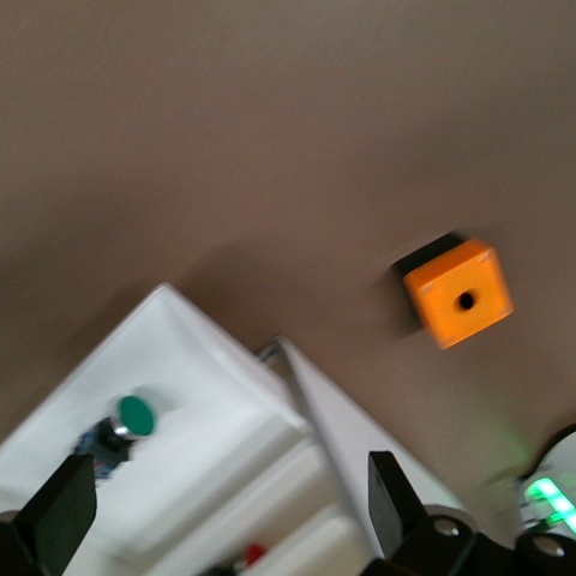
| the button at column 121, row 425 left-right offset | Left: 0.11 m |
| the button at column 121, row 425 depth from viewpoint | 0.40 m |
| claw alignment to the orange cube at column 460, row 292 | Right: 0.20 m / up: 0.03 m |
| tool tip to the orange cube at column 460, row 292 along axis | 0.27 m |
